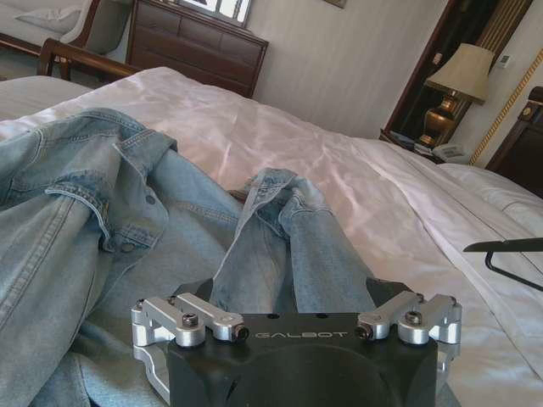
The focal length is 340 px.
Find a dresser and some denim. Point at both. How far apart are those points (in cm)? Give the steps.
Dresser: pixel (215, 52), depth ≈ 297.8 cm
Denim: pixel (138, 220), depth ≈ 50.8 cm
Difference across the image ≈ 143.5 cm
Depth difference = 297.8 - 50.8 = 247.0 cm
Straight-line distance = √(difference across the image² + depth difference²) = √(143.5² + 247.0²) = 285.7 cm
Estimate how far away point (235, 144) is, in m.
0.982
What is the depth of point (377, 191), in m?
1.068
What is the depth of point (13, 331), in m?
0.256
